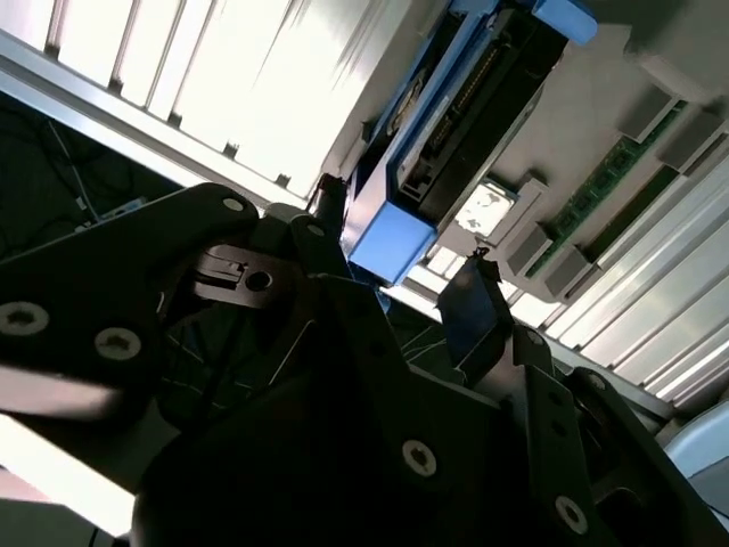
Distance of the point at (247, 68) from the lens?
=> 27.4 centimetres.
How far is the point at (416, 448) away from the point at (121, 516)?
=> 4.2 centimetres.
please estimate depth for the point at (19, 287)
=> 6.3 centimetres.
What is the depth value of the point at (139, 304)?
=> 6.9 centimetres.
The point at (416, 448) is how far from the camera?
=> 6.6 centimetres.
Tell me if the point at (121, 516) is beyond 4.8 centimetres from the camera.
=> Yes.
